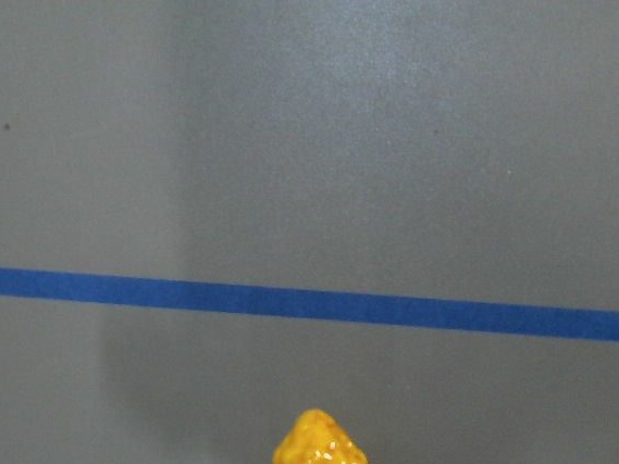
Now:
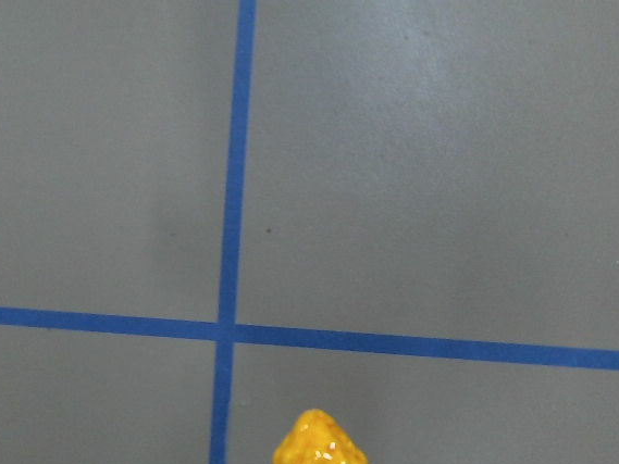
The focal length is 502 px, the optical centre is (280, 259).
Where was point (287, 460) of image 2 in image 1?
moved
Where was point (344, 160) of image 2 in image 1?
[120, 24]
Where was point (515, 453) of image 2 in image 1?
hidden
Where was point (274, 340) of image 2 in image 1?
[7, 289]
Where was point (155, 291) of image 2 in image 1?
out of view
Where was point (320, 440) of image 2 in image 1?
moved
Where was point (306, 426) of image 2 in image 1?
moved
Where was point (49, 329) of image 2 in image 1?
out of view
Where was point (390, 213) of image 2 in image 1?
[182, 103]
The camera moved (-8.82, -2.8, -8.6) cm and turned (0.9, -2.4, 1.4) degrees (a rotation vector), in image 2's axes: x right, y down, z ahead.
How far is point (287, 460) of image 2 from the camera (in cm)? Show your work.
Same point in image 1: it moved, so can't triangulate
Depth ~ 14.6 cm
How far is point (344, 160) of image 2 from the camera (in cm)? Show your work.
Same point in image 1: (120, 24)
Lens distortion: small
Without the rotation = (120, 24) rotated by (-0.9, 2.4, -1.4) degrees = (138, 40)
Disparity in x = 138 - 344 = -206 px
Pixels from centre = 138 - 280 = -142 px
Depth = (focal length * move right - pixels from centre * move ahead) / disparity = (502 * (-8.82) - (-142) * (-8.6)) / (-206) = (-4427.64 - 1221.2) / (-206) = -5648.84 / (-206) = 27.4 cm
